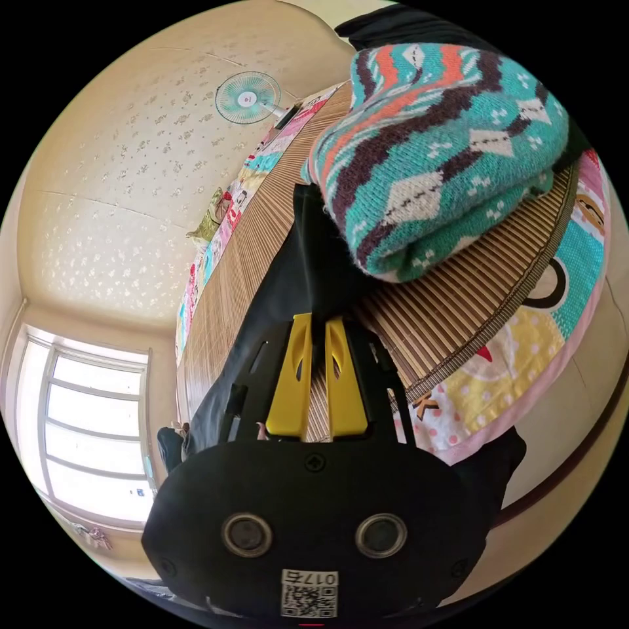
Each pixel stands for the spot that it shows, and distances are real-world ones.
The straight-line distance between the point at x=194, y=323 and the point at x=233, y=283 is 65.0 cm.
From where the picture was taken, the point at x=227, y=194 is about 123.1 cm away.
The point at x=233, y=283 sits 65.3 cm from the camera.
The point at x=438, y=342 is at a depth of 16.9 cm.
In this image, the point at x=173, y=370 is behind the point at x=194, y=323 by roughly 84.0 cm.
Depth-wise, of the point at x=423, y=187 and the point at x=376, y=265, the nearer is the point at x=423, y=187.
